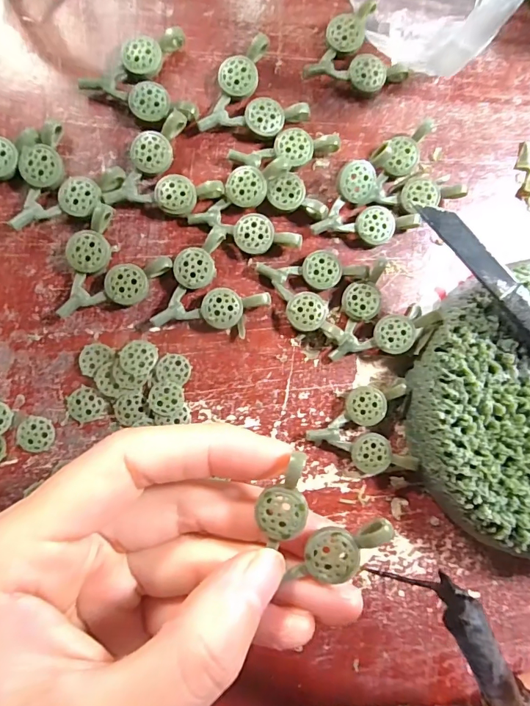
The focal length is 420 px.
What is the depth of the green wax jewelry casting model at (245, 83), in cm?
15.1
